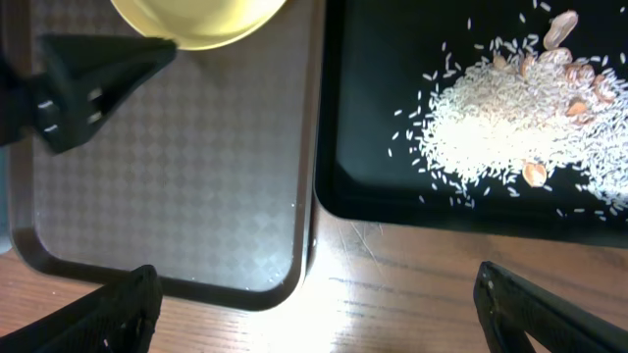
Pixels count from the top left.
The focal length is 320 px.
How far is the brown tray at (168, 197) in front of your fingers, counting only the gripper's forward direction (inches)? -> 7.3 in
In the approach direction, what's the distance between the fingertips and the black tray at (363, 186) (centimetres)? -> 16.2 cm
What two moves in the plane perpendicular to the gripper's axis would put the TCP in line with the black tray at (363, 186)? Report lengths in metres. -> Right 0.042 m, then down 0.046 m
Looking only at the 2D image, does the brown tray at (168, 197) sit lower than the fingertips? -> No
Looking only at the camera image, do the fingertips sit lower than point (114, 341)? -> No
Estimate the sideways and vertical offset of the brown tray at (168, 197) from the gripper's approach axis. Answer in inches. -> Left 5.2 in, then down 2.7 in
